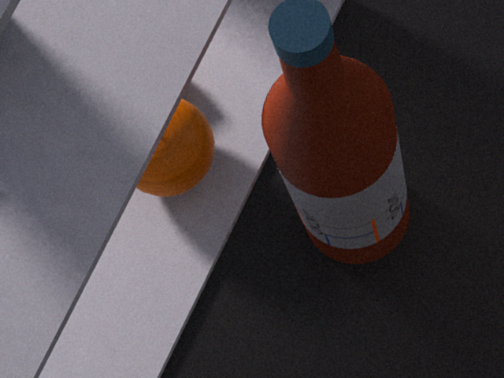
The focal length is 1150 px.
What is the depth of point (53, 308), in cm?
62.8
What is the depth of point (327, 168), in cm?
63.8
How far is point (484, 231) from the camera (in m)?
0.809
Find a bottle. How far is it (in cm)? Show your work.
Location: (334, 138)
Opposite edges: (266, 141), (394, 119)
Size in the image = √((394 - 266)² + (141 - 119)²) = 130 px
Physical size ≈ 7.3 cm
Depth = focal length · physical size / size in the image = 1150 · 7.3 / 130 = 64.6 cm
